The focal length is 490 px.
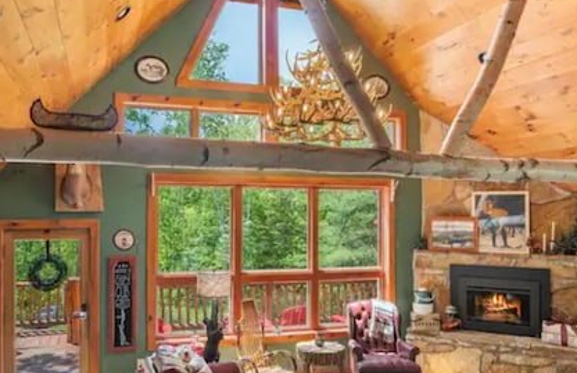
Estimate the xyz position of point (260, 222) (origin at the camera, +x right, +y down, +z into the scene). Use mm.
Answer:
(-384, 481, 6398)

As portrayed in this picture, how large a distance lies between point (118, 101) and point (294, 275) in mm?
3147

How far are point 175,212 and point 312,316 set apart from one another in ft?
7.53

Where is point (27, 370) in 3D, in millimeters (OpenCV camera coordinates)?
(-3048, 2152, 5385)

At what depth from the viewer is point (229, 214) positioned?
20.5 feet

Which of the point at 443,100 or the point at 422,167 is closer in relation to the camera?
the point at 422,167

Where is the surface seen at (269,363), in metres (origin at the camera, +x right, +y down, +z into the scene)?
(-0.23, 2.15, 5.80)

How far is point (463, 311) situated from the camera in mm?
6648

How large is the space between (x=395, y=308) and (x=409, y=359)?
0.71 metres

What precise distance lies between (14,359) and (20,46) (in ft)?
13.4

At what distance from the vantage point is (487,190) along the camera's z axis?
22.0 feet

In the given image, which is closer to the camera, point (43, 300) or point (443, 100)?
point (43, 300)

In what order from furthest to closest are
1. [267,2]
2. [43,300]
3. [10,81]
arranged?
[267,2] → [43,300] → [10,81]

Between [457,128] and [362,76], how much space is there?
140 inches

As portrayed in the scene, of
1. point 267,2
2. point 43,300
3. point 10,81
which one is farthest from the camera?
point 267,2

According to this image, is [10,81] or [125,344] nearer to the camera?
[10,81]

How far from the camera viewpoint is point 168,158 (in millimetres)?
2754

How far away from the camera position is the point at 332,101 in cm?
358

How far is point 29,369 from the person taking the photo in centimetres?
541

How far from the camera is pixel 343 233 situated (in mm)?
6827

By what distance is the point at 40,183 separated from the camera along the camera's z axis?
540 centimetres

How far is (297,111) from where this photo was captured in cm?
366

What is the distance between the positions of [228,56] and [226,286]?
2966 millimetres
